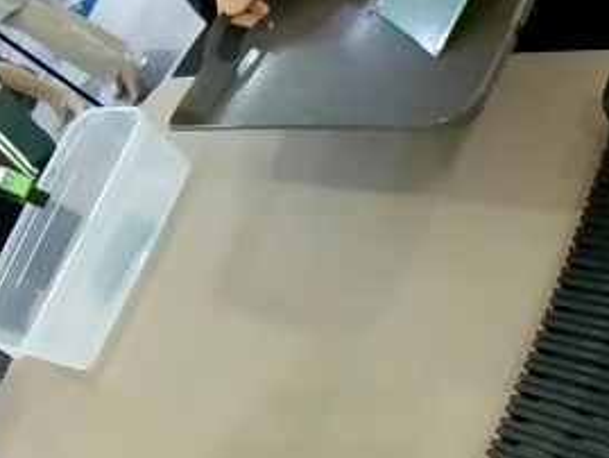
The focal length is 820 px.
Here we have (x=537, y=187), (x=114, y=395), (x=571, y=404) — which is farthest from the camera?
(x=114, y=395)

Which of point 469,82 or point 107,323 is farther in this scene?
point 107,323

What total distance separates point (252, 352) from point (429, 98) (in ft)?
0.99

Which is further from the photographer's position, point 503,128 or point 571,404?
point 503,128

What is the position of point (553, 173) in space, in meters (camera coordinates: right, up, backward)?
(0.194, 0.044, -0.615)

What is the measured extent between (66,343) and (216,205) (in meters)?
0.23

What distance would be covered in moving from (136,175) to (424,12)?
0.43m

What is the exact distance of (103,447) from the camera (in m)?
0.86

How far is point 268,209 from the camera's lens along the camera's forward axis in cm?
85.3

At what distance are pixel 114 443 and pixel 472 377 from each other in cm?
43.8

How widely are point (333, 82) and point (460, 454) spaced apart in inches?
13.05

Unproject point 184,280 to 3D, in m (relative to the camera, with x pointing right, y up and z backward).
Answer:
(-0.133, -0.056, -0.898)

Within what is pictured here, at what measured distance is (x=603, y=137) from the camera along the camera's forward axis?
0.60 metres

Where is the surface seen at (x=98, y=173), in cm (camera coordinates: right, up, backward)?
(-27.4, 7.5, -106.5)

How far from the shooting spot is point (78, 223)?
106.3cm

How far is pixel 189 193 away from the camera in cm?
97.9

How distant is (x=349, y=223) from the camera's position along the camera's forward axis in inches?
29.70

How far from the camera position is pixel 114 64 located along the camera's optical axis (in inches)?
141.24

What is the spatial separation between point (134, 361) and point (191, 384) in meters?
0.11

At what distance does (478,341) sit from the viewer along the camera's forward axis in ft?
1.93

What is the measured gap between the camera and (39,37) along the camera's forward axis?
3.39 metres

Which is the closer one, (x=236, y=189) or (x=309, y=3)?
(x=309, y=3)

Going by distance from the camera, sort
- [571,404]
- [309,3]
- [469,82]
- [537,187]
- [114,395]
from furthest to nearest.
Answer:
1. [114,395]
2. [309,3]
3. [537,187]
4. [469,82]
5. [571,404]
